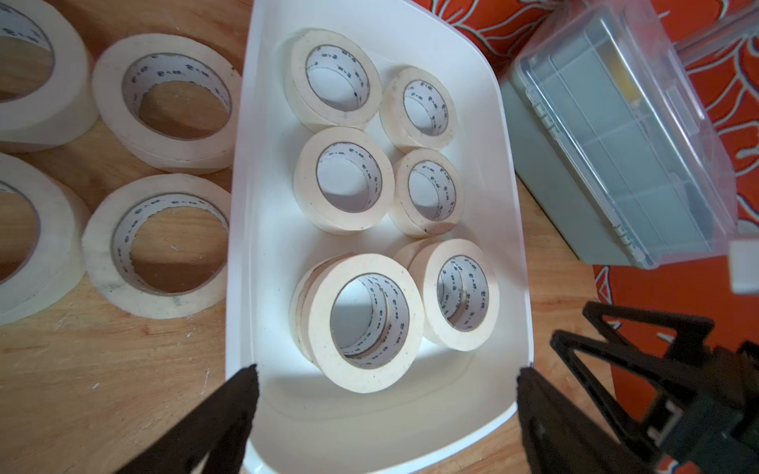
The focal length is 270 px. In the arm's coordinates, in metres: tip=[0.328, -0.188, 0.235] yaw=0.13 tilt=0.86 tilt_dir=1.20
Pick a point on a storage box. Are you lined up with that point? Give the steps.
Storage box: pixel (263, 246)
Spot straight below the gripper: (284, 331)
Offset right in the picture ≈ -0.029 m
Offset up in the picture ≈ 0.079 m
Picture right, in the arm's axes = (cos(yaw), sin(yaw)) = (cos(0.13), sin(0.13)) = (0.992, 0.130)
Picture up, in the arm's axes = (-sin(yaw), cos(yaw)) = (-0.130, 0.992)
Move = offset right × picture right + offset up × picture up = -0.029 × (0.992, 0.130) + 0.079 × (-0.130, 0.992) = (-0.039, 0.075) m
Target = tip + move = (0.328, -0.188) + (-0.039, 0.075) = (0.289, -0.113) m
Distance to move = √((-0.039)² + 0.075²) = 0.085 m
Lined up (within 0.02 m)? 0.085 ≥ 0.02, so no
